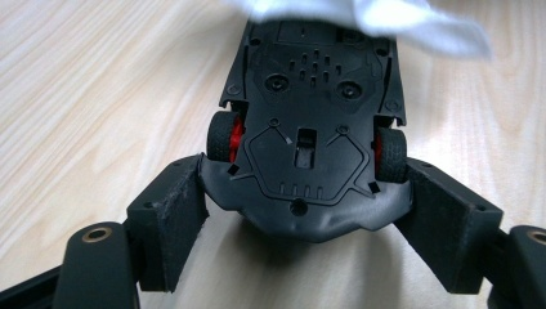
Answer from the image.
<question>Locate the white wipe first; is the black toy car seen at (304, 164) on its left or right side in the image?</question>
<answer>Left.</answer>
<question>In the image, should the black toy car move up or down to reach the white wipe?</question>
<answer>Up.</answer>
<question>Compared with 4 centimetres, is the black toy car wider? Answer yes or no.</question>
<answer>Yes.</answer>
